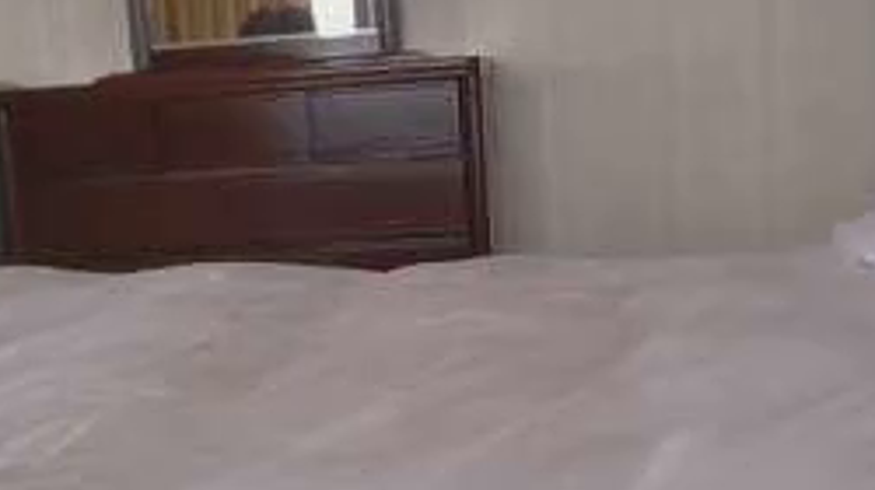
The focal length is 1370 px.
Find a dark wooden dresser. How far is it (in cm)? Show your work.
Pixel: (267, 162)
Opposite edges: (3, 173), (482, 159)
Apparent span = sqrt((482 - 3)^2 + (173 - 159)^2) = 479 px
Actual span: about 114.5 cm
Depth = focal length * actual span / apparent span = 1370 * 114.5 / 479 = 327.5 cm
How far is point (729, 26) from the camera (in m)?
3.522
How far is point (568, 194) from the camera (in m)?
3.644
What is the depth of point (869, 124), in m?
3.543
